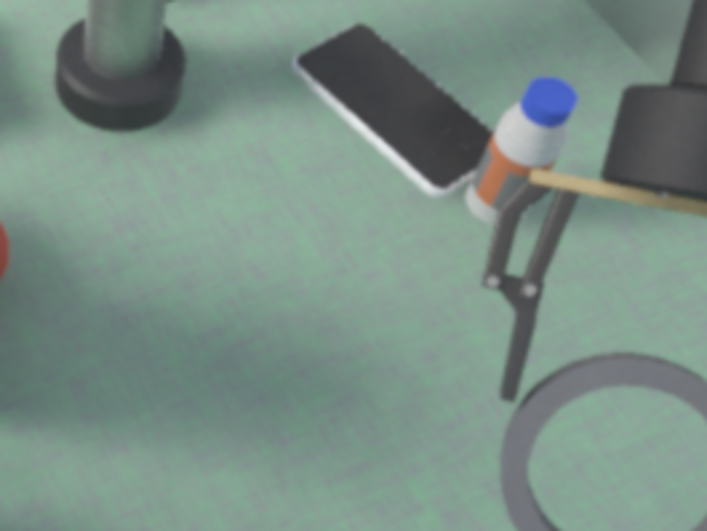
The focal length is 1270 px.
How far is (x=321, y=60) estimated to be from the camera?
3.101ft

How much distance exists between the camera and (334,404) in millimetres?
789

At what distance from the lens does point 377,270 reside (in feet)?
2.81

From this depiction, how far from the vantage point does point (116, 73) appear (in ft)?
2.80

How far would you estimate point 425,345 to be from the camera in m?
0.83
